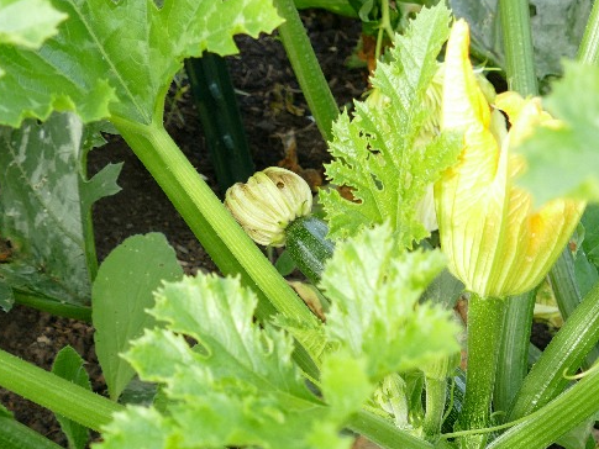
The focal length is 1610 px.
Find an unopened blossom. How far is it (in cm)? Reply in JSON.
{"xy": [489, 186], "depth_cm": 62.1}
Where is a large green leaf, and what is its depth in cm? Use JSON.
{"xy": [225, 421], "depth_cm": 54.6}
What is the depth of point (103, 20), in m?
0.68
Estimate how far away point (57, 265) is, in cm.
89.3
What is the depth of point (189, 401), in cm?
55.3
